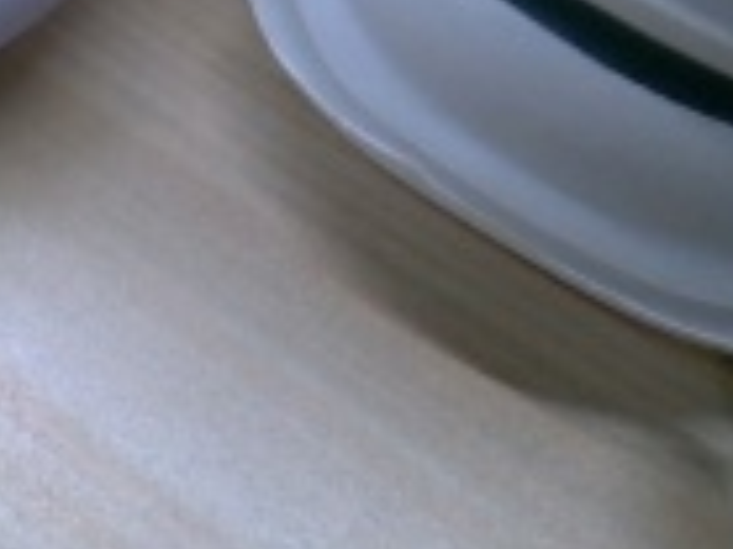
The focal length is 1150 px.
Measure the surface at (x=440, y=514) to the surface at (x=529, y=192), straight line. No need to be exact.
3 cm
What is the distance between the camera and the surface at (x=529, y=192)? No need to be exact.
10 cm
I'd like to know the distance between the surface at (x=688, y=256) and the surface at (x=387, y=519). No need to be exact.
3 cm
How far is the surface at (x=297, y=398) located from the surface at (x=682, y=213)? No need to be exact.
4 cm
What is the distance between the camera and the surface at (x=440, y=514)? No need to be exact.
10 cm
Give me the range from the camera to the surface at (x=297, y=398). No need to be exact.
11 cm
